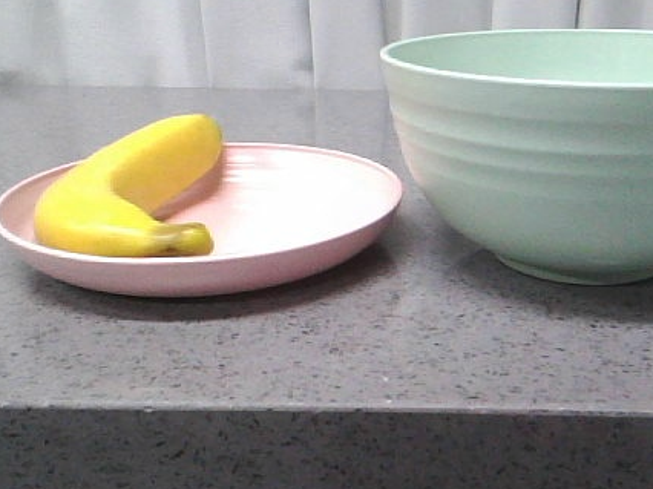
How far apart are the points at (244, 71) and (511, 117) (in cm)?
63.1
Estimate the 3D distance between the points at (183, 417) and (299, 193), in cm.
22.9
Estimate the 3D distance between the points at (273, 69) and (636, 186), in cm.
63.9
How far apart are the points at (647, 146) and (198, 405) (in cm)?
17.9
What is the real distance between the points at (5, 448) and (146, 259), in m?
0.084
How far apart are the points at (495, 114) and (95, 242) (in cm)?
16.3
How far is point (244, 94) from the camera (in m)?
0.843
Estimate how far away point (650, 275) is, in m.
0.346
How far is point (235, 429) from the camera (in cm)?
25.6
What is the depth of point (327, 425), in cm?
25.5
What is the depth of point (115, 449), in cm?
26.1
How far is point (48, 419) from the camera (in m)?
0.256
